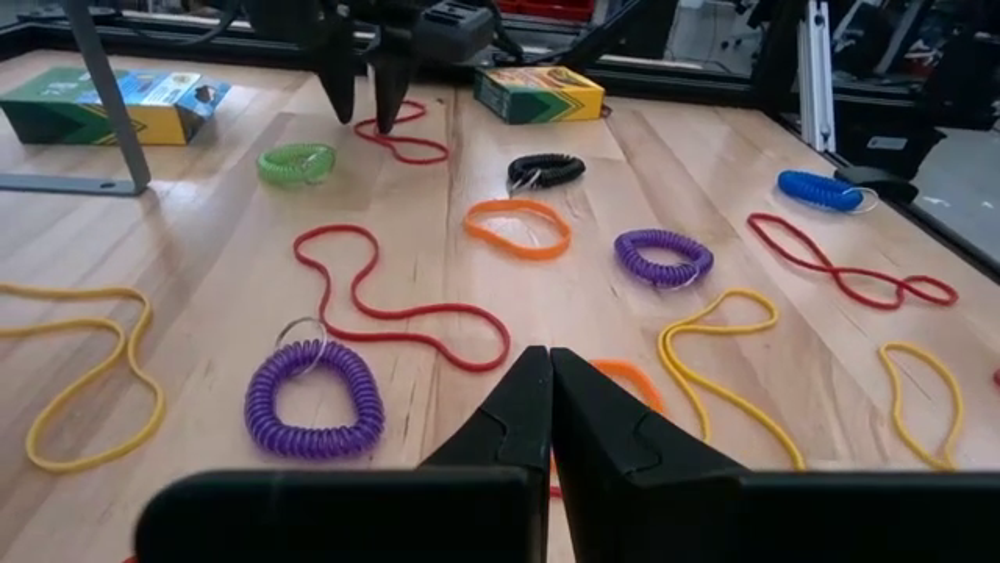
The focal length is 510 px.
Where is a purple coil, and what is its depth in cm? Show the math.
Position in the image: (289, 440)
Edge pixels: (246, 399), (380, 399)
Size in pixels = 380 − 246 = 134 px
Physical size ≈ 4.7 cm
Distance = focal length × physical size / size in pixels = 510 × 4.7 / 134 = 17.9 cm
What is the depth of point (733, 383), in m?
0.215
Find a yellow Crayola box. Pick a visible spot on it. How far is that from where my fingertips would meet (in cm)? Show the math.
Where the fingertips would meet: at (551, 374), depth ≈ 11.0 cm
Yellow Crayola box: at (533, 94), depth ≈ 42.9 cm
Ahead = object depth − fingertip depth = 42.9 − 11.0 = 31.9 cm
Right of the fingertips ≈ 1.5 cm
Down from the fingertips ≈ -18.1 cm
Total distance = √(ahead² + right² + down²) = √(31.9² + 1.5² + (-18.1)²) = 36.7 cm
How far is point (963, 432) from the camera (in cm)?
20.6
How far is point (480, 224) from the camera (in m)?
0.297
